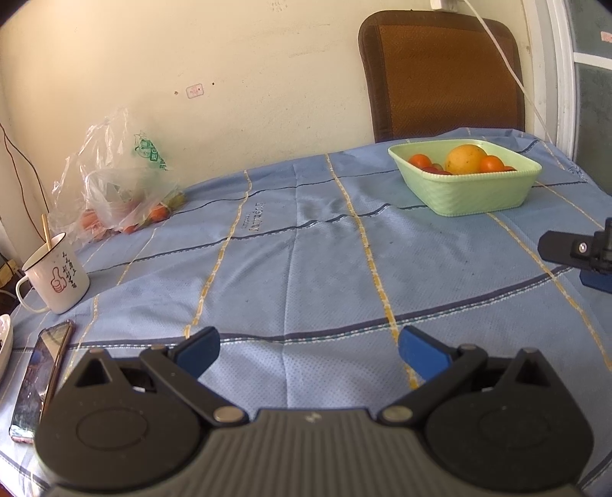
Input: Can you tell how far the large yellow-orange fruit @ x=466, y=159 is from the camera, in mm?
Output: 293 mm.
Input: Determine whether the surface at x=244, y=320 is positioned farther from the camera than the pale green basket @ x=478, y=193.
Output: Nope.
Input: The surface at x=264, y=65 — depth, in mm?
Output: 422 mm.
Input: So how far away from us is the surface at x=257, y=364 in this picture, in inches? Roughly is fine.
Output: 7 in.
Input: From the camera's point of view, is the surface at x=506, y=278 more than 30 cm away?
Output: Nope.
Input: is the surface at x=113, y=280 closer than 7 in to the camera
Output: Nope.
